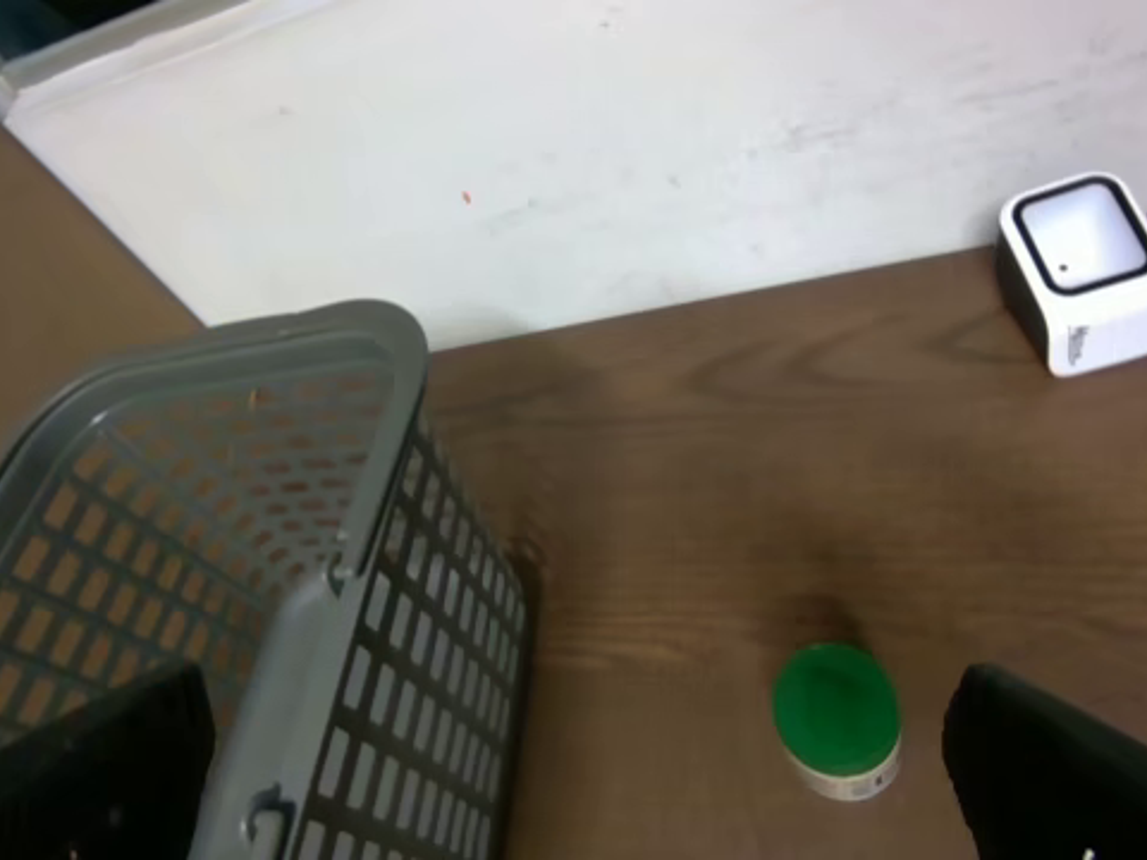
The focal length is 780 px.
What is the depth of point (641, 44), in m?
0.553
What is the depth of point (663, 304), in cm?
74.8
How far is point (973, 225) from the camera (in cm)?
64.4
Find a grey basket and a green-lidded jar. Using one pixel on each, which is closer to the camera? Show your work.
Grey basket: pixel (218, 517), depth ~ 57.8 cm
Green-lidded jar: pixel (835, 693), depth ~ 41.6 cm
Depths: 41.6 < 57.8
Answer: green-lidded jar
